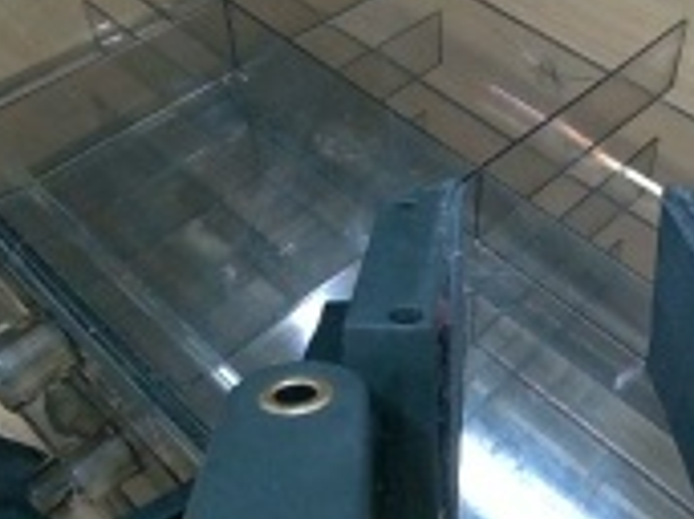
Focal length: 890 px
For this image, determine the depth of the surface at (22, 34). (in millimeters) 236 mm
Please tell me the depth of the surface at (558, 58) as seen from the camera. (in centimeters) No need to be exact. 21 cm
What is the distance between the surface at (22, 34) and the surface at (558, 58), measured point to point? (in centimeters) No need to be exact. 14 cm
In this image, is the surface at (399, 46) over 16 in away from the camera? nope
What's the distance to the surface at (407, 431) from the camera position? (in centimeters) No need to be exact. 8 cm
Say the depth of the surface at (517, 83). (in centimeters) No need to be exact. 22 cm
